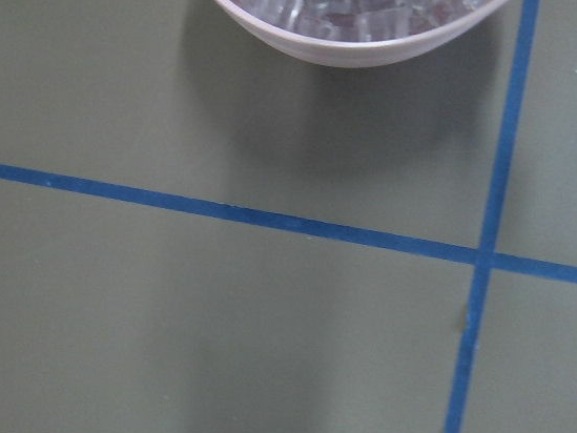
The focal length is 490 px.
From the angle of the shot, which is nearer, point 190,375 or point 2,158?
point 190,375

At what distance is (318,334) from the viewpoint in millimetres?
308

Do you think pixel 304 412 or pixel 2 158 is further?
pixel 2 158

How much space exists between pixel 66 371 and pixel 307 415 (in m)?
0.161

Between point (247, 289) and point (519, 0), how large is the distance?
0.255 m

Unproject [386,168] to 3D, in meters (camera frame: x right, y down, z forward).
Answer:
(0.063, -0.031, 0.312)

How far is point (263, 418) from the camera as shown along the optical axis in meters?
0.307

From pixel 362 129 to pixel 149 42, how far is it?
0.156 metres

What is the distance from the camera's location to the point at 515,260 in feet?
0.990

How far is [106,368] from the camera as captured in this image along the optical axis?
0.318m

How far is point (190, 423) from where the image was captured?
31.1 cm

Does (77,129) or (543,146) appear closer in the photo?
(543,146)

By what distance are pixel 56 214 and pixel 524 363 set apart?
1.040 ft

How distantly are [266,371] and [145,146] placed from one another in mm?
168

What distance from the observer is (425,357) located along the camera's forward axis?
302 millimetres

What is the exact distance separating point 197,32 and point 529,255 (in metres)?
0.259

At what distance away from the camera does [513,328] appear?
0.981 ft

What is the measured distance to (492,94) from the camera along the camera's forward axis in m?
0.310

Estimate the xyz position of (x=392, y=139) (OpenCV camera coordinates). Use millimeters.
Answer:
(67, -50, 313)

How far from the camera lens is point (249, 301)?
313mm

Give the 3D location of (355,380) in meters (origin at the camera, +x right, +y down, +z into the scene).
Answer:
(0.042, 0.104, 0.304)
